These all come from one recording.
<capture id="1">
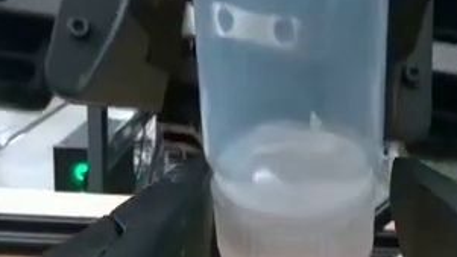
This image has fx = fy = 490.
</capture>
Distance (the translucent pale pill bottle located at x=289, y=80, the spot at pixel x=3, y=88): 102mm
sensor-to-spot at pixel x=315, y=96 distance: 90mm
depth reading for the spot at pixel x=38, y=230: 717mm
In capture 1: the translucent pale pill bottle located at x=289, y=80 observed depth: 89mm
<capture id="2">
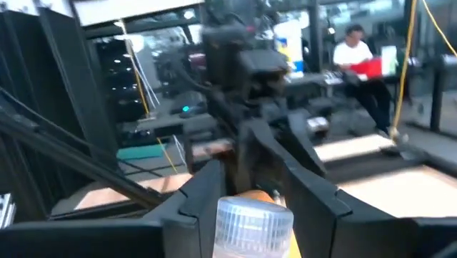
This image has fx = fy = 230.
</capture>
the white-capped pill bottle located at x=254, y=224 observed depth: 90mm
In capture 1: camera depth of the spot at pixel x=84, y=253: 68mm
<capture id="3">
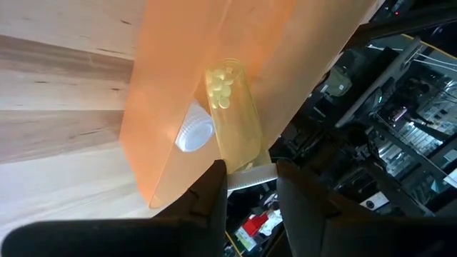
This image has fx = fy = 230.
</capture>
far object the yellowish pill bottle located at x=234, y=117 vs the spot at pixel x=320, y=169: the spot at pixel x=320, y=169
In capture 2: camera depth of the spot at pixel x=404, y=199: 362mm
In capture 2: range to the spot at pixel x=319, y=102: 284mm
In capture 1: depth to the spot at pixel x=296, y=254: 95mm
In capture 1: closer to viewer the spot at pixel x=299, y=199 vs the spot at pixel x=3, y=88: the spot at pixel x=299, y=199
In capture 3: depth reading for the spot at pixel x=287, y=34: 256mm
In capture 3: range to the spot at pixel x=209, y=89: 120mm
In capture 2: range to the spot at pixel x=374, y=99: 2542mm
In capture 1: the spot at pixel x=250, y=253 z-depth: 98mm
